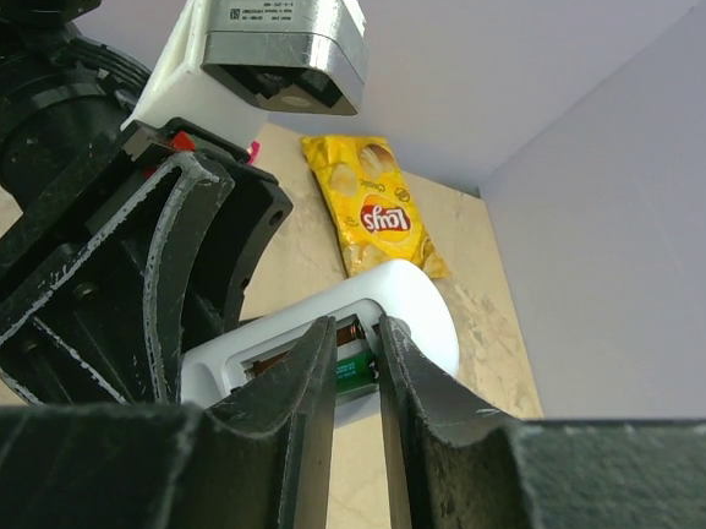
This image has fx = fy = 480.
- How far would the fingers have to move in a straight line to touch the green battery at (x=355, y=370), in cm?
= 1.3
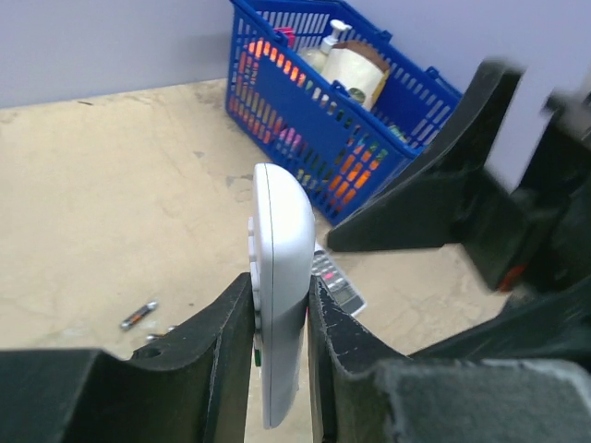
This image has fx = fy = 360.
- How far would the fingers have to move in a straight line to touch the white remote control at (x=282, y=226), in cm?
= 5.0
